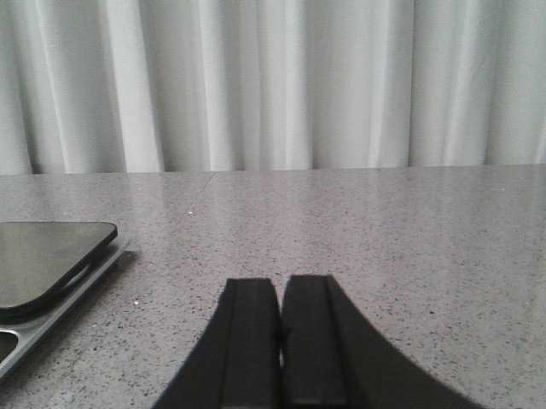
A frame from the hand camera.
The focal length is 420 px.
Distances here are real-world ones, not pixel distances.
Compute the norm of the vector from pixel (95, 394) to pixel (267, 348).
21.4 cm
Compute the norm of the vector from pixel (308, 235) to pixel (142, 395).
24.6 cm
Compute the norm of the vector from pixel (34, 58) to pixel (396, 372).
82.4 cm
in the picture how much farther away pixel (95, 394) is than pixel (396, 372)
17.7 cm
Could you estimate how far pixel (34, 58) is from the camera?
72.5 cm
